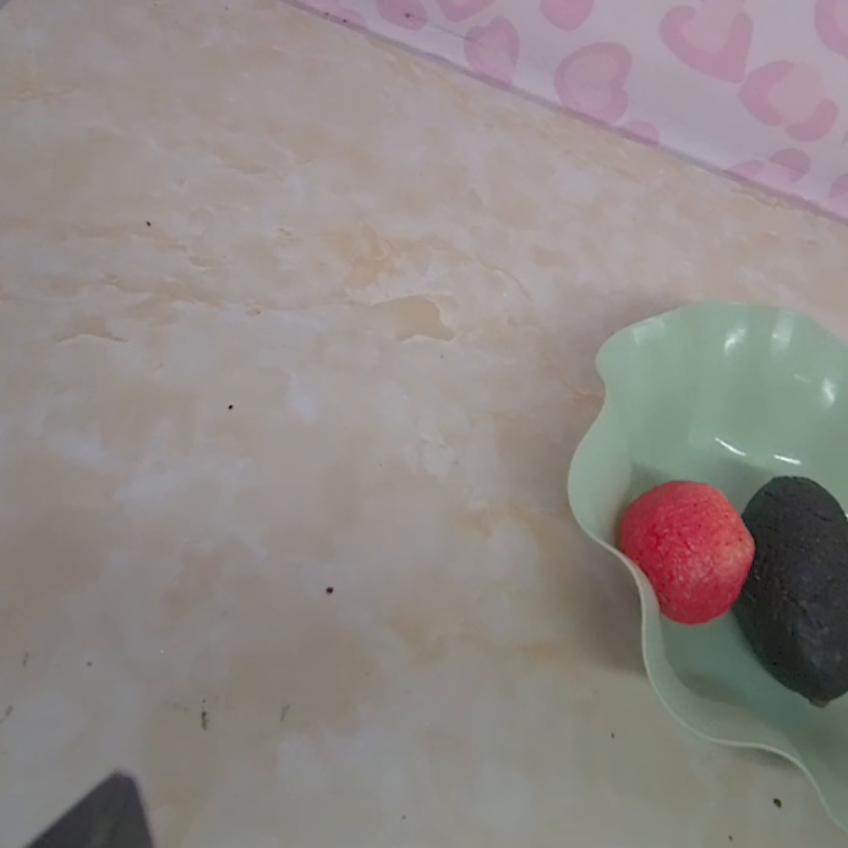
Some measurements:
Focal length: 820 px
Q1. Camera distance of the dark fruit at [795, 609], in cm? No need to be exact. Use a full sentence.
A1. Seen from the camera, the dark fruit at [795, 609] lies at a depth of 34 centimetres.

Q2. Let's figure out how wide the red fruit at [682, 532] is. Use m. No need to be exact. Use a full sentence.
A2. Side to side, the width of the red fruit at [682, 532] is about 0.04 metres.

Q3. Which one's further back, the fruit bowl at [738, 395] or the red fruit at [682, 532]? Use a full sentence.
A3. Looking at the fruit bowl at [738, 395] and the red fruit at [682, 532], the one further back is the fruit bowl.

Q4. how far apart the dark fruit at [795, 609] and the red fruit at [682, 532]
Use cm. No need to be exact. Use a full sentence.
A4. Between the dark fruit at [795, 609] and the red fruit at [682, 532], the distance is 6 centimetres.

